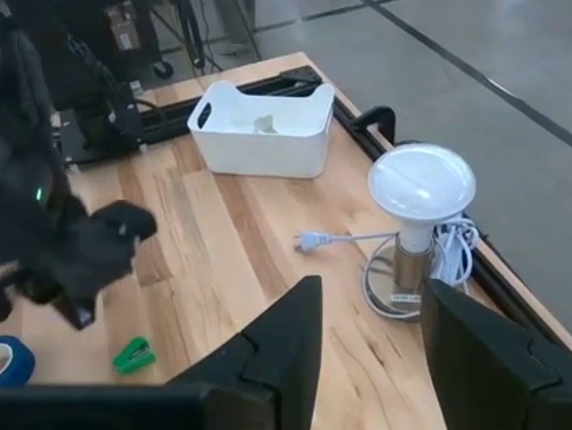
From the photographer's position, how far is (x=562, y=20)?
2.893m

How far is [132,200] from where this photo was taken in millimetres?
672

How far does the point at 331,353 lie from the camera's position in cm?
46.6

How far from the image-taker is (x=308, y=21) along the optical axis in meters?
3.263

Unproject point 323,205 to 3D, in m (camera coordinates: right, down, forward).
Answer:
(0.053, -0.012, 0.619)

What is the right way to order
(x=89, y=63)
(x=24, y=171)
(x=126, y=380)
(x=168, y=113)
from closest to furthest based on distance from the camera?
(x=24, y=171) → (x=126, y=380) → (x=89, y=63) → (x=168, y=113)

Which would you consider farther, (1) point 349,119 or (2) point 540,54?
(2) point 540,54

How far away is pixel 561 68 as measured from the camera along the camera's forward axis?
245.7 centimetres

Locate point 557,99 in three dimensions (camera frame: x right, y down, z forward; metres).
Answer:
(1.432, -0.611, 2.248)

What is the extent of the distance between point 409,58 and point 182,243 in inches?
98.97

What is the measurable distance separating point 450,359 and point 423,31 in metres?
3.275

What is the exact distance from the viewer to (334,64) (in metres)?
2.774

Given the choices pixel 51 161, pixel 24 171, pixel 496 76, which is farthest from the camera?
pixel 496 76

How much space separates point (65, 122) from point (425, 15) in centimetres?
301.7

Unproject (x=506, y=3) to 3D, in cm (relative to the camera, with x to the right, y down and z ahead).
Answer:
(161.6, -155.0, 316.5)

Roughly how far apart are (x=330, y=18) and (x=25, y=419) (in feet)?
11.653

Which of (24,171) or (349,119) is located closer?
(24,171)

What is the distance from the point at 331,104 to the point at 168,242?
0.973ft

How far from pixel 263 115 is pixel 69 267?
0.410 metres

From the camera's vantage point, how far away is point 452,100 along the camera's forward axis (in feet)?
7.704

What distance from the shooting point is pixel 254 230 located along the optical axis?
0.602m

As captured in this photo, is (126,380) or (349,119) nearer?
(126,380)

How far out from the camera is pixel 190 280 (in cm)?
55.6
